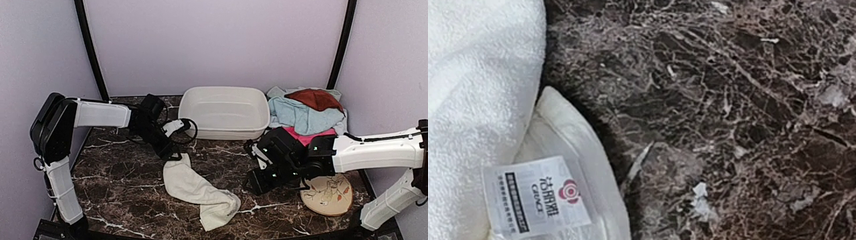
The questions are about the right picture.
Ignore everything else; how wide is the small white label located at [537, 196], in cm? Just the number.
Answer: 3.8
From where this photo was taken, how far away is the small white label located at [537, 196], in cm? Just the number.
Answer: 15.5
